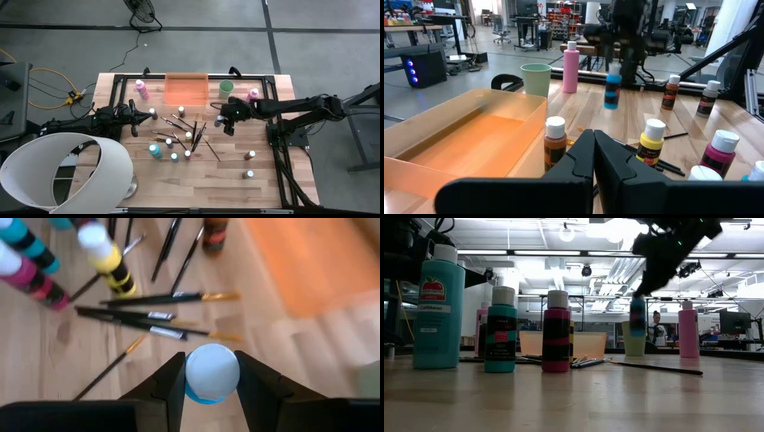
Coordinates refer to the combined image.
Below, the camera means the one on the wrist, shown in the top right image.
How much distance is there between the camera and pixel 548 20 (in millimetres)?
4462

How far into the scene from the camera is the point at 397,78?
3062 mm

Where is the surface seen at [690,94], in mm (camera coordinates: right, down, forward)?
(431, -54, 713)

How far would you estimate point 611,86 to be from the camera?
43.1cm

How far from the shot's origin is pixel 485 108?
0.466m

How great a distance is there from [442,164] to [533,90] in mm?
282

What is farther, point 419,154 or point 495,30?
point 495,30

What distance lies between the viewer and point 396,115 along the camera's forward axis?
6.823 ft

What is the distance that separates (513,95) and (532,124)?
123 mm

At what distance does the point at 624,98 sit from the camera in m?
0.576

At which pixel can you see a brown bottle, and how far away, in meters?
[555,141], 0.266 meters

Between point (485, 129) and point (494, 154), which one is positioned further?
point (485, 129)

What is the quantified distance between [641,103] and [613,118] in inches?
5.60

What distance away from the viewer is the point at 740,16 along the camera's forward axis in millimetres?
2507

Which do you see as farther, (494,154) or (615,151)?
(494,154)

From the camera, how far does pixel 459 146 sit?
337 millimetres

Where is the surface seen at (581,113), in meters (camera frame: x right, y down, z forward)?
(0.015, 0.011, 0.476)

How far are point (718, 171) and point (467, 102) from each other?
49.6cm
